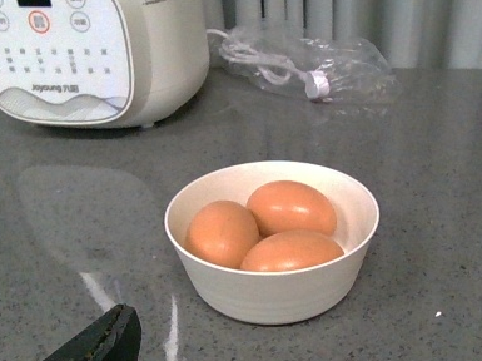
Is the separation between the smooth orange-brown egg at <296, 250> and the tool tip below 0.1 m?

no

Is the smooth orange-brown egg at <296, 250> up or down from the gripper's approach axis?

down

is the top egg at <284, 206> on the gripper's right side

no

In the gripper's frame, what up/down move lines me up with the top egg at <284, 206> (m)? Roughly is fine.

down by 0.08

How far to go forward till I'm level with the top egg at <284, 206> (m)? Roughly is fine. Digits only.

0.18

